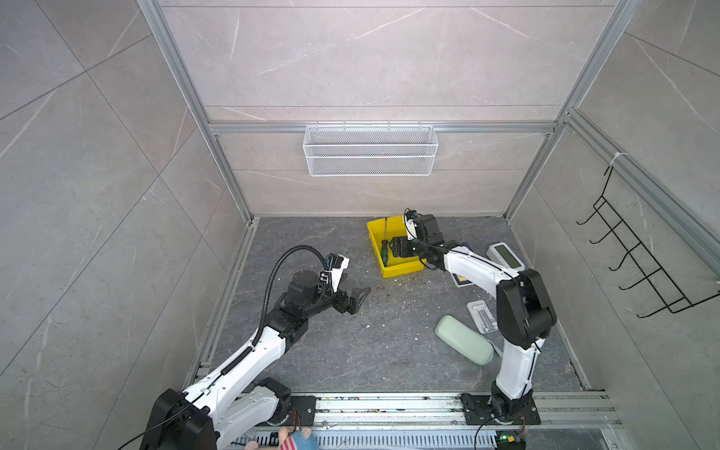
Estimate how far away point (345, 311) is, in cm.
70.2
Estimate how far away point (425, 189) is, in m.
1.181
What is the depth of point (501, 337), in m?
0.578
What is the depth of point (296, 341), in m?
0.592
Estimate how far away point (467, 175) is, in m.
1.110
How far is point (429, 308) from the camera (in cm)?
95.5
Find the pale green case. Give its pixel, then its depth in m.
(480, 350), 0.831 m
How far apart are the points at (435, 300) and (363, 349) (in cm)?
30.5
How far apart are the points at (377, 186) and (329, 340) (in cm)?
63.7
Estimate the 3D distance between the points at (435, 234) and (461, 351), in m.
0.378
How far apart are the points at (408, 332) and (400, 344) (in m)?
0.050
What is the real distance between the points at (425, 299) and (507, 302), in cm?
48.1
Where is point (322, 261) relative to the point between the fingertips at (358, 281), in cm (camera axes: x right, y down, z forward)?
-8.1, -6.8, -13.5
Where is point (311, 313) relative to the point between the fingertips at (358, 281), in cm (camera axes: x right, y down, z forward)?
-10.8, 5.6, -13.0
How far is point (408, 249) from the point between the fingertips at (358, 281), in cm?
19.8
